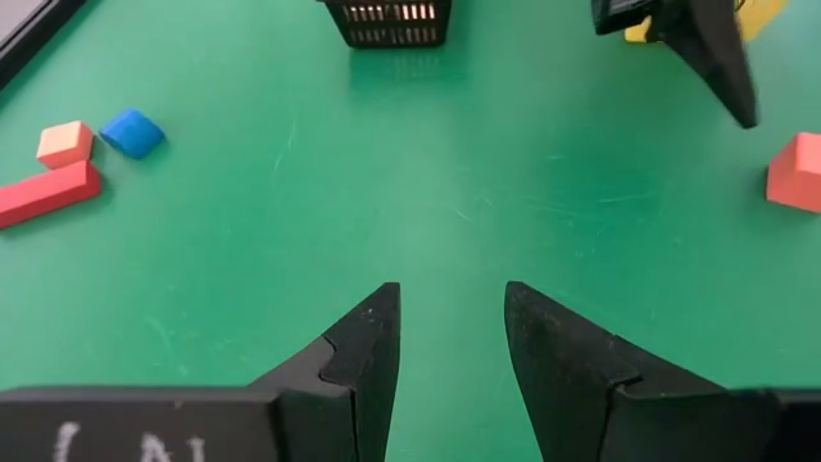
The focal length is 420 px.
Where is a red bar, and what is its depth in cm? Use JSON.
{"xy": [67, 185], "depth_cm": 29.0}
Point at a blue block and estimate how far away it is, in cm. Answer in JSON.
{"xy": [132, 134], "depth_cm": 31.1}
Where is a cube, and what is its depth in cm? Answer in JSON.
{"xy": [67, 140], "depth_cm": 31.4}
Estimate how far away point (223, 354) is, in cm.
23.3
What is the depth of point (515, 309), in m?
0.097
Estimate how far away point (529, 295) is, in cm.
9.6
